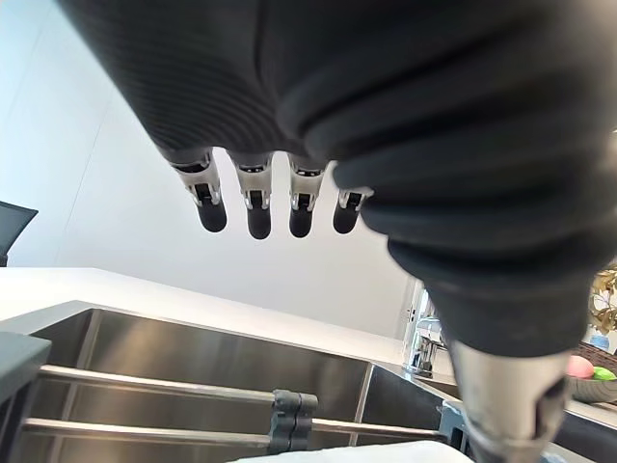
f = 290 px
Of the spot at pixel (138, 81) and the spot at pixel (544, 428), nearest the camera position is the spot at pixel (138, 81).
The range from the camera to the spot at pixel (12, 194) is one hundred twenty-one centimetres.
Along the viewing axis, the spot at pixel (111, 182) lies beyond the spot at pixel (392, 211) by one hundred twenty-four centimetres.
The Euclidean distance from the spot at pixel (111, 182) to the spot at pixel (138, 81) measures one hundred fifty-four centimetres.
